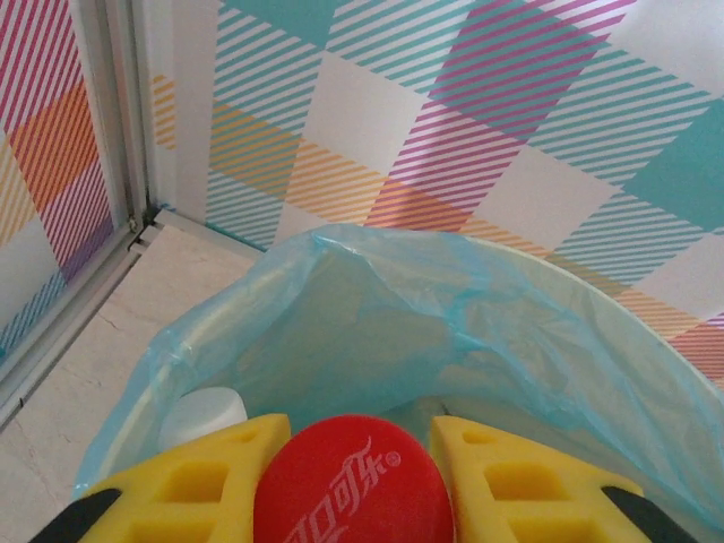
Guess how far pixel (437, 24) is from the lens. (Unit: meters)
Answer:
0.307 meters, roughly.
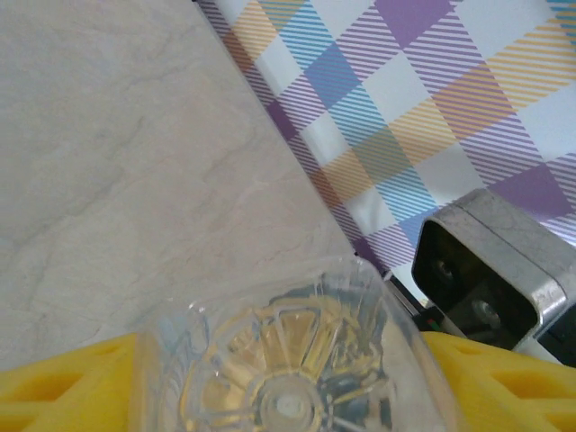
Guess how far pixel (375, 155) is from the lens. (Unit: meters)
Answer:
0.673 meters, roughly.
